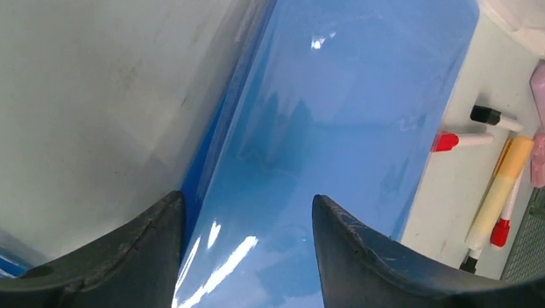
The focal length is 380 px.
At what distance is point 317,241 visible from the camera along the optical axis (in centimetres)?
13.6

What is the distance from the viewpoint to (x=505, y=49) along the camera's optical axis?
30.9 cm

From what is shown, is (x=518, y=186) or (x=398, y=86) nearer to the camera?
(x=398, y=86)

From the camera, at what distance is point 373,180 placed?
24.0cm

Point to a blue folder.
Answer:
[348, 121]

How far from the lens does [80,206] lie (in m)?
0.126

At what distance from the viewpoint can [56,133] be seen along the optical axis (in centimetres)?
11.4

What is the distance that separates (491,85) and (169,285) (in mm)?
298

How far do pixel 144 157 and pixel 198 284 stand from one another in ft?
0.227

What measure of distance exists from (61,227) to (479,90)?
30.1 cm

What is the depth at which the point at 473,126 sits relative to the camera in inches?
12.43

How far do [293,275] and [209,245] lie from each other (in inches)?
2.70

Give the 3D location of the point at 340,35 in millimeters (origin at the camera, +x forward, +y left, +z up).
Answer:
(181, -32, 56)

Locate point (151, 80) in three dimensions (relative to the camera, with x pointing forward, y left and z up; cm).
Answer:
(12.9, 4.3, 2.6)

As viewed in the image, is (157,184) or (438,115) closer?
(157,184)

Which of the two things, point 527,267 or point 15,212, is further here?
point 527,267

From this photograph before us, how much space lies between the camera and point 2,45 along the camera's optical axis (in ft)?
0.323

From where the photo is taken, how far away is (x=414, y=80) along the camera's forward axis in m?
0.235
